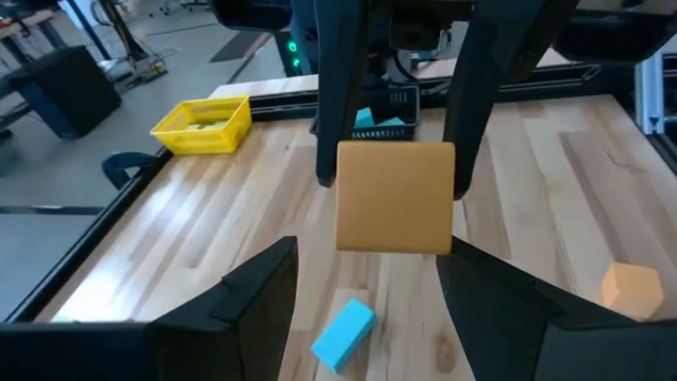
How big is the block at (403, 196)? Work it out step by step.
True size ≈ 3.4 cm
Edge pixels: (337, 195), (453, 198)
Size in the image = √((453 − 337)² + (198 − 195)²) = 116 px
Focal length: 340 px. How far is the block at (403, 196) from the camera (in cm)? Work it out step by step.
Distance from the camera = focal length × true size ÷ size in the image = 340 × 3.4 ÷ 116 = 10.0 cm
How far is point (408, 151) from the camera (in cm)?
10.0
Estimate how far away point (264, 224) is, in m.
0.44
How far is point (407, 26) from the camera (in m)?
0.15
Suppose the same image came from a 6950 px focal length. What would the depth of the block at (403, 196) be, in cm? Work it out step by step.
Distance from the camera = focal length × true size ÷ size in the image = 6950 × 3.4 ÷ 116 = 203.7 cm
